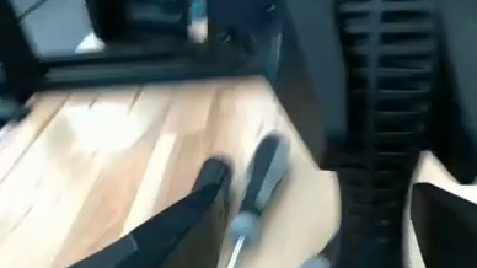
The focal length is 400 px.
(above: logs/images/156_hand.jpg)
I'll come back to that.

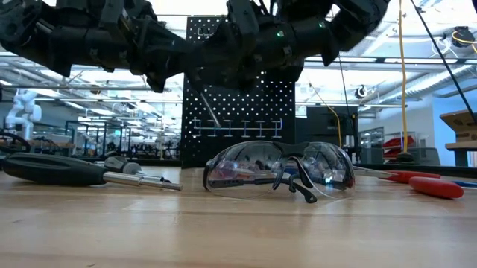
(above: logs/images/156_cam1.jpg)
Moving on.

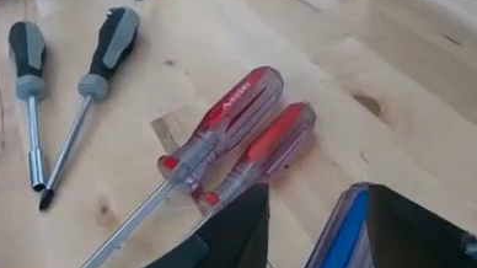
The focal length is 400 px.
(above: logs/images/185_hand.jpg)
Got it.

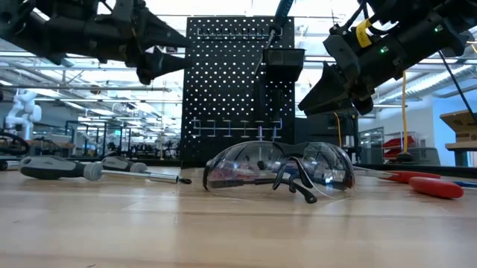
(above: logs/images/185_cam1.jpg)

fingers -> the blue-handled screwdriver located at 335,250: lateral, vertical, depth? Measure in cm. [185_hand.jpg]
The gripper-frame move from the fingertips to the blue-handled screwdriver located at 335,250 is 1 cm to the right, 6 cm down and 6 cm forward.
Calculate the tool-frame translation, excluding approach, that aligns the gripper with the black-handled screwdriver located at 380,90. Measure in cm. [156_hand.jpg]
Before approaching the black-handled screwdriver located at 380,90, the arm must first move 1 cm to the right and 3 cm up.
